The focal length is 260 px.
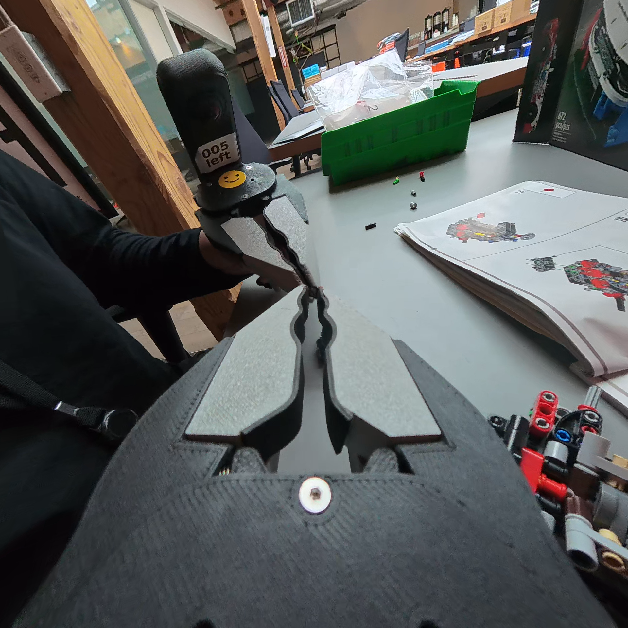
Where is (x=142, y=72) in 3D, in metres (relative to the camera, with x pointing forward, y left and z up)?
(3.427, 2.232, 3.146)

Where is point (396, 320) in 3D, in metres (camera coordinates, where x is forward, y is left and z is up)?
(0.240, -0.075, -0.006)

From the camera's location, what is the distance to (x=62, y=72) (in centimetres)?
64.1

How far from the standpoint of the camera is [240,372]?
81mm

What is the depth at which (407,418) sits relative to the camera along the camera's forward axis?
0.224ft

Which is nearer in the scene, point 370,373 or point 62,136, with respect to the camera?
point 370,373

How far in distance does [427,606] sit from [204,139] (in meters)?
0.270

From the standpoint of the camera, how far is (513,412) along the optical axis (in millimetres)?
158

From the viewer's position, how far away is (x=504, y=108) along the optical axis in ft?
2.278

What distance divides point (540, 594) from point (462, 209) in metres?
0.399

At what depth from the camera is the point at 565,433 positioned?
0.122 meters

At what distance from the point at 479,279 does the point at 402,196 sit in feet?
0.898

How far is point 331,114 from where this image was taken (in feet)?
1.863

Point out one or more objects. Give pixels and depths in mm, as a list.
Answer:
- green bin (397, 142): 515 mm

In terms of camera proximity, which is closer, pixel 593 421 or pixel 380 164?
pixel 593 421

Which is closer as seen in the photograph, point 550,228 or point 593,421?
point 593,421

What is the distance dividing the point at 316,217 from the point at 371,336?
1.399 feet

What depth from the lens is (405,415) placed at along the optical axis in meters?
0.069
